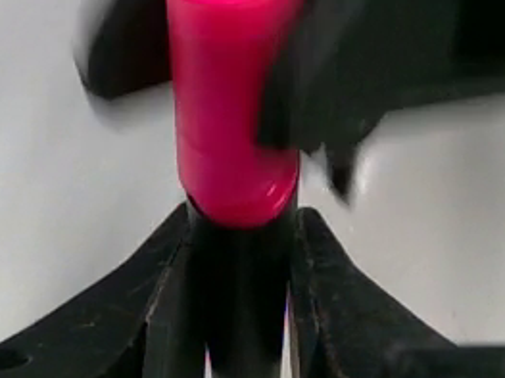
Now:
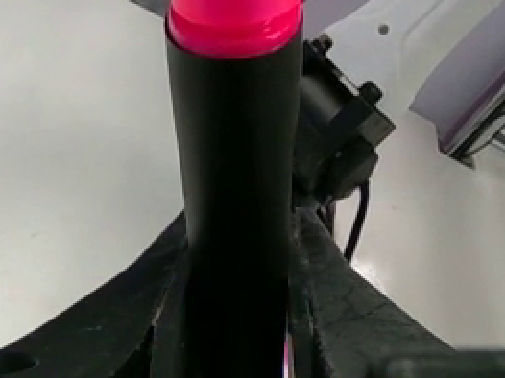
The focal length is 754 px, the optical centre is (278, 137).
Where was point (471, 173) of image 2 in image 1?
out of view
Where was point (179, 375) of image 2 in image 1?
on the gripper
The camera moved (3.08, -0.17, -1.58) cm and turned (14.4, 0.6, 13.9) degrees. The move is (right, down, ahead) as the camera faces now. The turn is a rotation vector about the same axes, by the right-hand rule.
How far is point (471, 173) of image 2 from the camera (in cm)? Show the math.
Same point in image 1: out of view, so can't triangulate
Estimated depth ≈ 85.1 cm
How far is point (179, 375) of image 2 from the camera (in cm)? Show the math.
Same point in image 1: it moves with the camera, so can't triangulate
Estimated depth ≈ 7.1 cm
